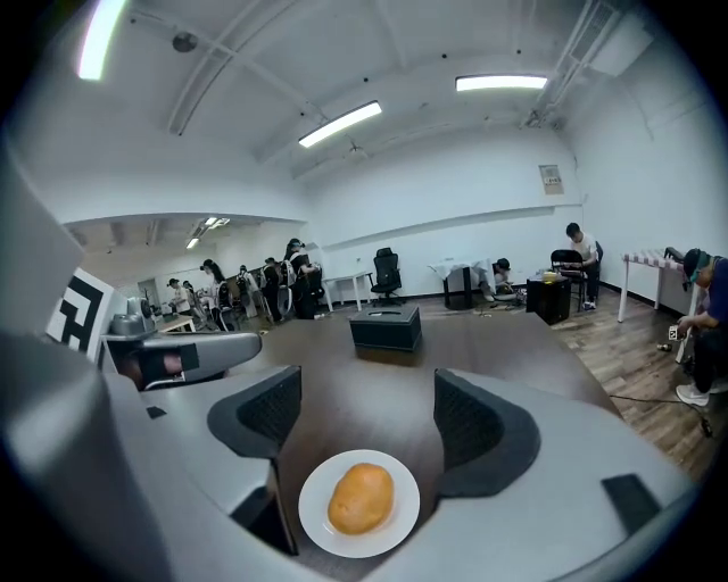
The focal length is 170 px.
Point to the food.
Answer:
(360, 498)

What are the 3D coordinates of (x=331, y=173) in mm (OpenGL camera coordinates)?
(-807, 2715, -3744)

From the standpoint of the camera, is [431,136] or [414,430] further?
[431,136]

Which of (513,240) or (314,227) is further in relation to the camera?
(314,227)

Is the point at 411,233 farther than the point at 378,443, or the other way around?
the point at 411,233

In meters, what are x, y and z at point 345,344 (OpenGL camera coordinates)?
(-0.074, -0.229, -0.632)

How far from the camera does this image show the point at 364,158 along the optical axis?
3.362 metres

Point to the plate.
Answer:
(321,532)

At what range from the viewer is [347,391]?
1.253 ft

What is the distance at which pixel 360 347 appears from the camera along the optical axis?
588 mm

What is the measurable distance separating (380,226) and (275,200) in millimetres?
2322

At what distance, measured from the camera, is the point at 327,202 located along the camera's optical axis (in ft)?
13.060

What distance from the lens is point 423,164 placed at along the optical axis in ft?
9.648

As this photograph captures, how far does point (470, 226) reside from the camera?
2.943 m

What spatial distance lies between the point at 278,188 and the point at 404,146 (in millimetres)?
2834

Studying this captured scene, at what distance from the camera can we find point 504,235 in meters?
2.703

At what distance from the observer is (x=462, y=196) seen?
2.827 meters

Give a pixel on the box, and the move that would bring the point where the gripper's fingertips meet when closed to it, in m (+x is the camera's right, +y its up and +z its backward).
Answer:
(385,329), offset (0.069, -0.083, -0.413)

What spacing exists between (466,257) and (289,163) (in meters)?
4.277

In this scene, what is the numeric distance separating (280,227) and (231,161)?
2599 mm
